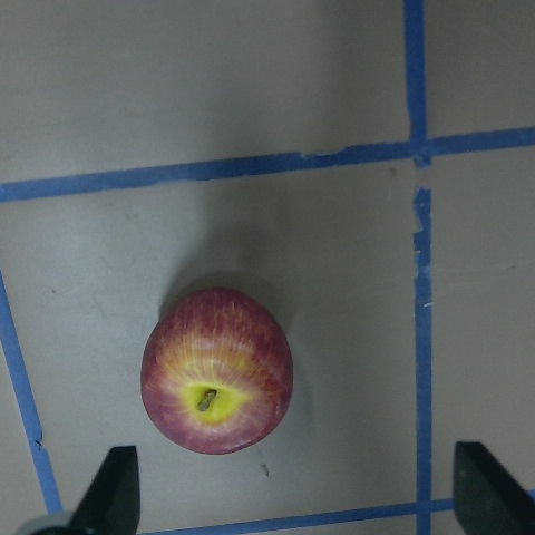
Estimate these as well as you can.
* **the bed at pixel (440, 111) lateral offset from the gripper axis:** Not found
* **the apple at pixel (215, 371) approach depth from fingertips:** 8 centimeters
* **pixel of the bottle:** Not found
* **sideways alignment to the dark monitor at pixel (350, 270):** Not in this picture
